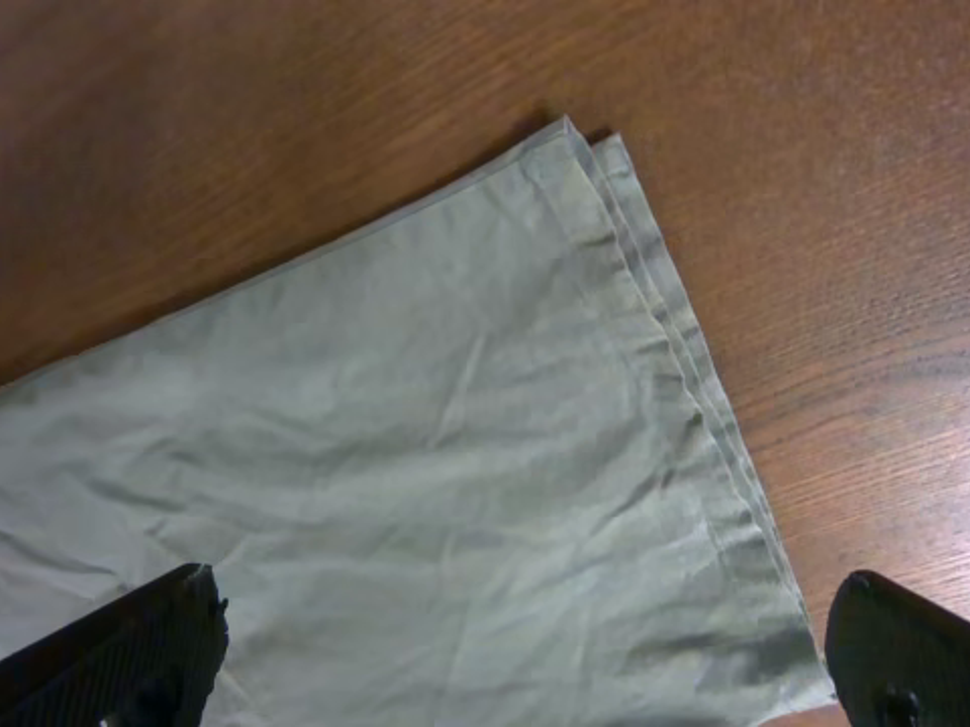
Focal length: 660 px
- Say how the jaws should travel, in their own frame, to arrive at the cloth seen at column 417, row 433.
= left 5.1 centimeters; down 8.4 centimeters; forward 18.8 centimeters
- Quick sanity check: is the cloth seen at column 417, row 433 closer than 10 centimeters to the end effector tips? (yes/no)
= no
